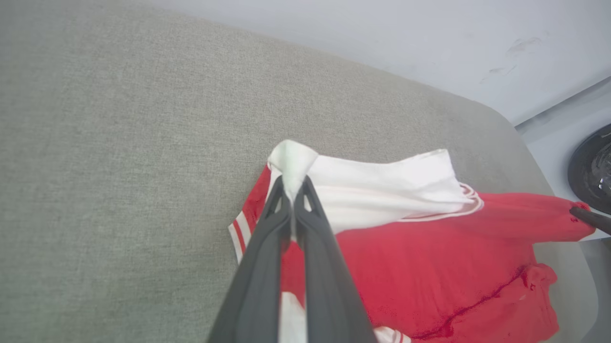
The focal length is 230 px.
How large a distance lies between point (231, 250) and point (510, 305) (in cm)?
34.3

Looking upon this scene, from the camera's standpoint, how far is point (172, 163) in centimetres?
20.0

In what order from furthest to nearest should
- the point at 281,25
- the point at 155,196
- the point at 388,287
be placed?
the point at 281,25, the point at 388,287, the point at 155,196

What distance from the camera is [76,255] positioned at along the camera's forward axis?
14.9 centimetres

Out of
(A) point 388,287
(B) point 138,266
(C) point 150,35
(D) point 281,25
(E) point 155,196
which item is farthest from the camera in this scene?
(D) point 281,25

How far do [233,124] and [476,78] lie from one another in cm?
82.1

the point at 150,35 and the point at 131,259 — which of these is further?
the point at 150,35

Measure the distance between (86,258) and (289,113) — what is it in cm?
22.0

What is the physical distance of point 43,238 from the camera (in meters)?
0.146

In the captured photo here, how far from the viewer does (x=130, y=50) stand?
0.243 metres

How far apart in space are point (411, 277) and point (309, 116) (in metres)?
0.212

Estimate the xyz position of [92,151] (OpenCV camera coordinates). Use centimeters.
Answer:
(-16.8, -0.9, 18.1)

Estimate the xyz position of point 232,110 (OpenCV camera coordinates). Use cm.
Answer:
(-7.7, -5.6, 25.1)

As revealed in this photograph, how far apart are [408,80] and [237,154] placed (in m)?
0.374

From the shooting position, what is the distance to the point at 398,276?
23.3 centimetres

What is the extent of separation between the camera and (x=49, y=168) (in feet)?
0.542

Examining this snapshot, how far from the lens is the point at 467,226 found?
0.294 meters

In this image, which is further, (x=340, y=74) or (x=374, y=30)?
(x=374, y=30)

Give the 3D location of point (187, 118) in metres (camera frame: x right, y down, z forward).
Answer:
(-0.113, -0.043, 0.226)

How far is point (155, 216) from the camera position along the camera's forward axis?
0.580ft

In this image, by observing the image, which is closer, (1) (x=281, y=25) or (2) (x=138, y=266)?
(2) (x=138, y=266)

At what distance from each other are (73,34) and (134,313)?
275mm

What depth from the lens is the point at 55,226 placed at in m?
0.151
